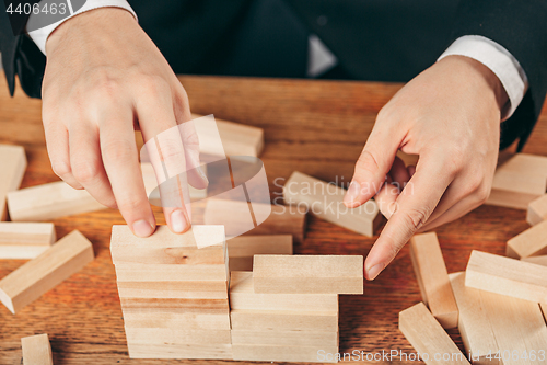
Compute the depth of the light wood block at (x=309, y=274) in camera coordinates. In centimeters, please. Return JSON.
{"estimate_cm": 42.7}

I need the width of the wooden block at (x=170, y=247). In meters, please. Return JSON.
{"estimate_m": 0.023}

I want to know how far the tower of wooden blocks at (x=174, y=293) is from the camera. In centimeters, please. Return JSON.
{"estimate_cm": 43.9}

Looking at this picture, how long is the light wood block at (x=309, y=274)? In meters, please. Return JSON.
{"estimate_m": 0.072}

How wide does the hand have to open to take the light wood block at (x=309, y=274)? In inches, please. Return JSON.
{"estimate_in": 1.0}

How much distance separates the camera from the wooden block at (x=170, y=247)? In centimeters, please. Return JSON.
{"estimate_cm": 42.5}

